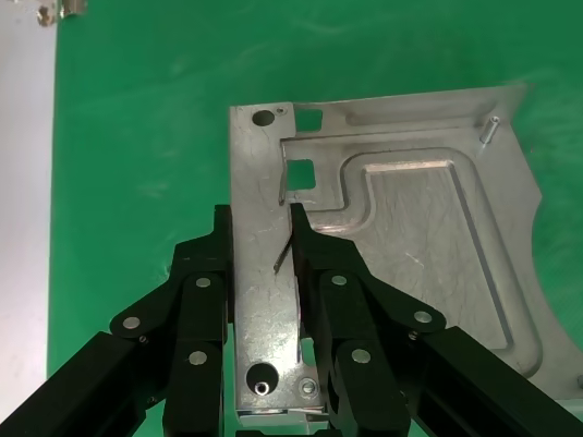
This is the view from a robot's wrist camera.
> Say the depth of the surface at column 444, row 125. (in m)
The surface at column 444, row 125 sits about 0.207 m away.
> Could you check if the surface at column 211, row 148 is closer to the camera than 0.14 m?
no
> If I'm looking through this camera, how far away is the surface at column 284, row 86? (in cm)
Around 24.1 cm.
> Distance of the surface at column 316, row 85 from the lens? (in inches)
Looks like 9.4 in.
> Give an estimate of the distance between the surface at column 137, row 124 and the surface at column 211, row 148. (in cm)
About 4.9 cm, straight-line.
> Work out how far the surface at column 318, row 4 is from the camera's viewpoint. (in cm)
The depth is 24.9 cm.
